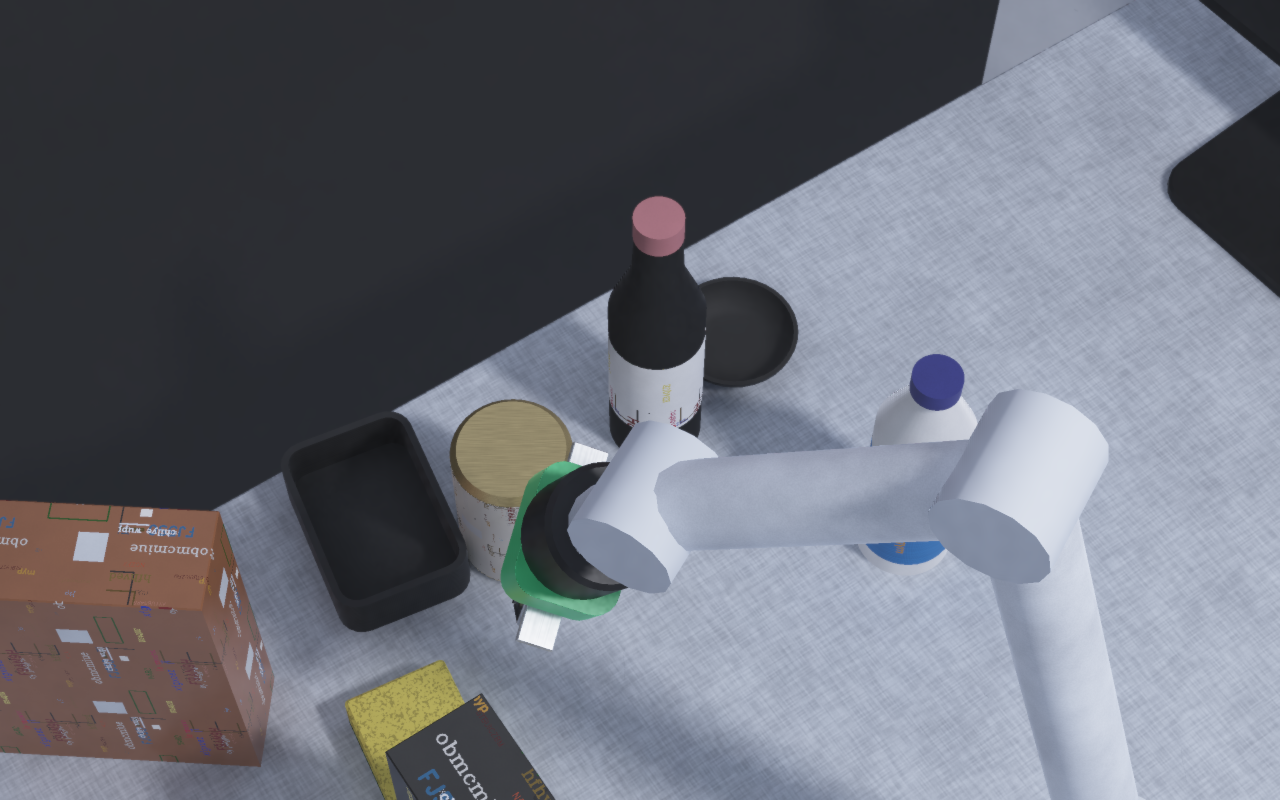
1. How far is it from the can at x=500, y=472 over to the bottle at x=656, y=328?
0.13 m
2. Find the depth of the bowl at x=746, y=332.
1.50 m
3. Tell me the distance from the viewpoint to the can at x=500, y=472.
1.32 m
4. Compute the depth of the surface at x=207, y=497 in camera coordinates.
2.11 m
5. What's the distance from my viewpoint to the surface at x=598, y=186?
2.10 m
